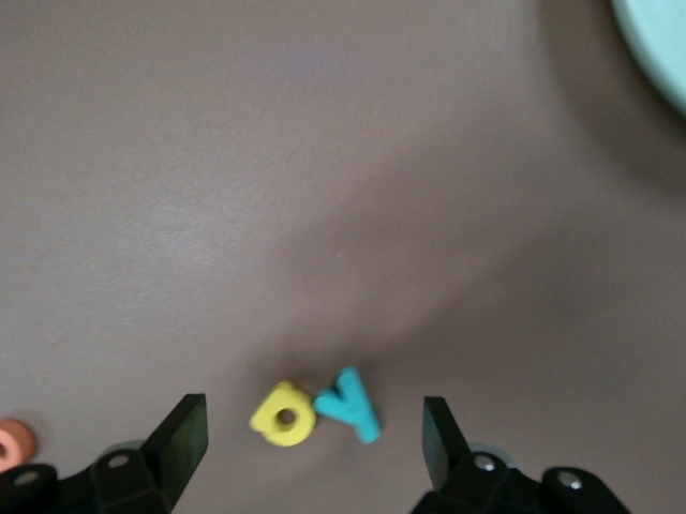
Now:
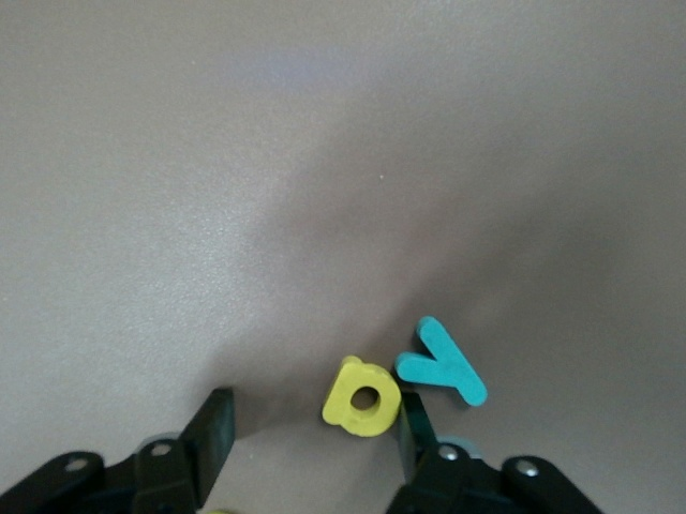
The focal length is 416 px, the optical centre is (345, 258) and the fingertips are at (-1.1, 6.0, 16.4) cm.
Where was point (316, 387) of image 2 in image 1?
[251, 400]
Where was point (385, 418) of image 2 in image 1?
[297, 435]
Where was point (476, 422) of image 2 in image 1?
[363, 454]
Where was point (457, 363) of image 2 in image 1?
[360, 408]
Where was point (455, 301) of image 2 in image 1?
[373, 360]
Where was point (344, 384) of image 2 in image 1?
[272, 403]
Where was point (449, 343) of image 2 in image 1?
[360, 391]
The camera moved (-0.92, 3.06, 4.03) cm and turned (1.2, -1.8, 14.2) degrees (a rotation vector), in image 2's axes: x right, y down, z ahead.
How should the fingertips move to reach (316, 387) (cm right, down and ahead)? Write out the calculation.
Match in image 1: (251, 400)
Lens distortion: small
Corrected for the turn = (251, 400) rotated by (-1.2, 1.8, -14.2) degrees = (303, 426)
Disparity in y = 426 - 387 = 39 px
Pixels from centre = 426 - 258 = 168 px
Depth = (focal length × move down - pixels from centre × move ahead) / disparity = (416 × 3.06 - 168 × 4.03) / 39 = (1272.96 - 677.04) / 39 = 595.92 / 39 = 15.3 cm
Right of the camera = (x - centre x) × depth / focal length = (316 - 345) × 15.3 / 416 = -1.1 cm
Down from the camera = (y - centre y) × depth / focal length = (387 - 258) × 15.3 / 416 = 4.7 cm
From the fingertips = (right, down, depth) - fingertips = (-1.1, 4.7, 15.3) - (-1.1, 6.0, 16.4) = (0.0, -1.3, -1.1) cm
If I closed now, would that point be between the fingertips? maybe
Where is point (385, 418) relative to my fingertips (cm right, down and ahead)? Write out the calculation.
Match in image 1: (297, 435)
Lens distortion: small
Corrected for the turn = (297, 435) rotated by (-1.2, 1.8, -14.2) degrees = (356, 450)
Disparity in y = 450 - 418 = 32 px
Pixels from centre = 450 - 258 = 192 px
Depth = (focal length × move down - pixels from centre × move ahead) / disparity = (416 × 3.06 - 192 × 4.03) / 32 = (1272.96 - 773.76) / 32 = 499.2 / 32 = 15.6 cm
Right of the camera = (x - centre x) × depth / focal length = (385 - 345) × 15.6 / 416 = 1.5 cm
Down from the camera = (y - centre y) × depth / focal length = (418 - 258) × 15.6 / 416 = 6.0 cm
From the fingertips = (right, down, depth) - fingertips = (1.5, 6.0, 15.6) - (-1.1, 6.0, 16.4) = (2.6, 0.0, -0.8) cm
If I closed now, would that point be between the fingertips? maybe
